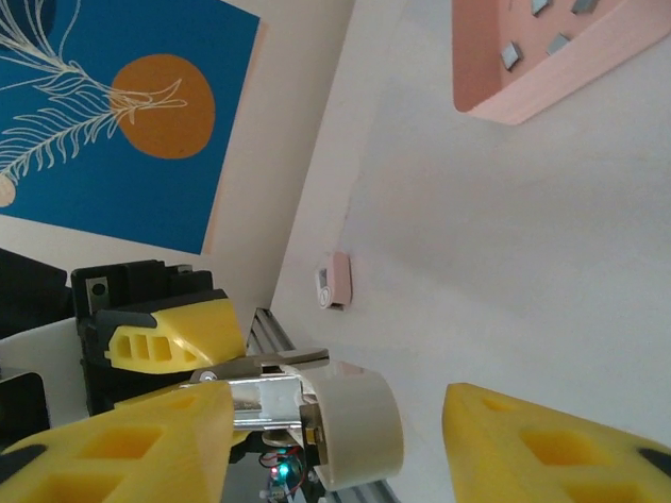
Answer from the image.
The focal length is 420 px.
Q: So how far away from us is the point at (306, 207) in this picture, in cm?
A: 67.1 centimeters
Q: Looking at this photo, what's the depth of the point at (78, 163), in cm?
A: 62.7 centimeters
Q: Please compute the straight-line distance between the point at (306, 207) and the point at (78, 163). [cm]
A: 35.4 centimeters
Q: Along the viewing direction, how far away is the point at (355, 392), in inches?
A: 4.4 inches
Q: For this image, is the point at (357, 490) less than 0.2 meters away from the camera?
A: no
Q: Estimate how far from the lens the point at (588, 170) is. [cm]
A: 23.7 centimeters
